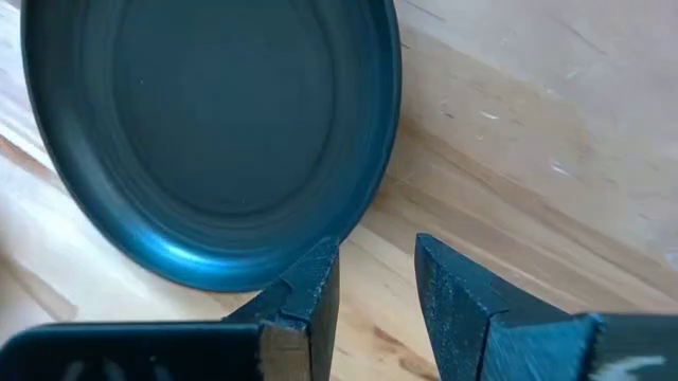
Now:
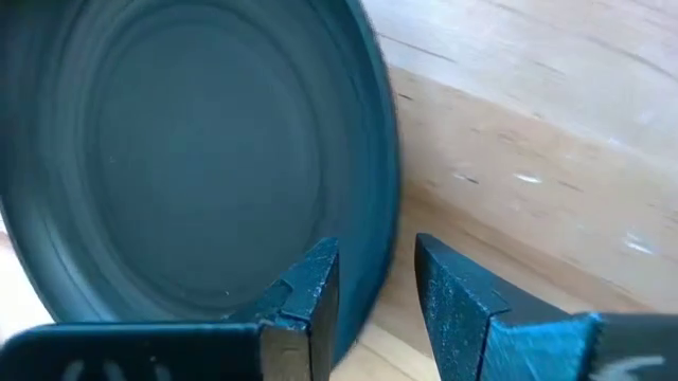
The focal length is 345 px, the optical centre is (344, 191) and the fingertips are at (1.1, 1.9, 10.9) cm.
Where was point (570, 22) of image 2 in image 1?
out of view
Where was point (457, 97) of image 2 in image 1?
[442, 49]
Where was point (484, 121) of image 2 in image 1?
[461, 70]
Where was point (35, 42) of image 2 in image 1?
out of view
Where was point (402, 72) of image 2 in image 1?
[403, 25]
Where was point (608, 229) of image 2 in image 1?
[541, 156]
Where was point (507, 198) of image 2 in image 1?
[473, 130]
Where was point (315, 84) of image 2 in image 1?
[332, 28]
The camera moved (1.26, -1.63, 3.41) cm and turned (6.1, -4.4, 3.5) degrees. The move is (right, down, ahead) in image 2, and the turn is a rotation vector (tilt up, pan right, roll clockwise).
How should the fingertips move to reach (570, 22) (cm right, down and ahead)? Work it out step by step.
Same point in image 1: out of view, so can't triangulate
Estimated depth ~ 9.4 cm
Right of the camera = (x - centre x) * depth / focal length = (570 - 344) * 9.4 / 345 = 6.2 cm
Down from the camera = (y - centre y) * depth / focal length = (22 - 191) * 9.4 / 345 = -4.6 cm
From the fingertips = (right, down, depth) - fingertips = (6.2, -4.6, 9.4) - (1.1, 1.9, 10.9) = (5.1, -6.5, -1.5) cm
Would the fingertips close on that exact spot? no
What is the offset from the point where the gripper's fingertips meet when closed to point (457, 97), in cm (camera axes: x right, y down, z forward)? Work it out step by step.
Same point in image 1: (442, 49)
Lens distortion: small, but the shift is too small to rely on once the turn is undone
Estimated depth ~ 10.8 cm
Right of the camera = (x - centre x) * depth / focal length = (457 - 344) * 10.8 / 345 = 3.5 cm
Down from the camera = (y - centre y) * depth / focal length = (97 - 191) * 10.8 / 345 = -2.9 cm
From the fingertips = (right, down, depth) - fingertips = (3.5, -2.9, 10.8) - (1.1, 1.9, 10.9) = (2.4, -4.8, -0.1) cm
Would the fingertips close on that exact spot? no
